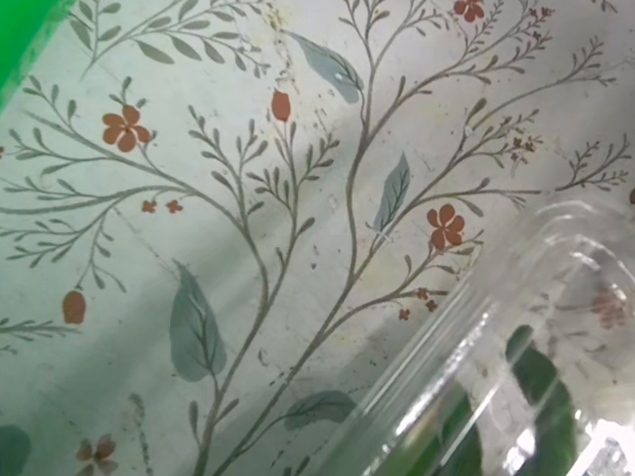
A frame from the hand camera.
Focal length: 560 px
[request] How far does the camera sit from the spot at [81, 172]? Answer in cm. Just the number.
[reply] 17.2
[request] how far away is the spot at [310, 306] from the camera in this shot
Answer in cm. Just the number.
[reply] 17.7
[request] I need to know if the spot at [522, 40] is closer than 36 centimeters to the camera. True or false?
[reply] True
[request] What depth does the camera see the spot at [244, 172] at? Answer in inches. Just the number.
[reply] 7.2
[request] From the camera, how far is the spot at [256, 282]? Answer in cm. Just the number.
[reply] 17.5
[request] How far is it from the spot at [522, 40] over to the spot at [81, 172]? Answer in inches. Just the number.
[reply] 6.8
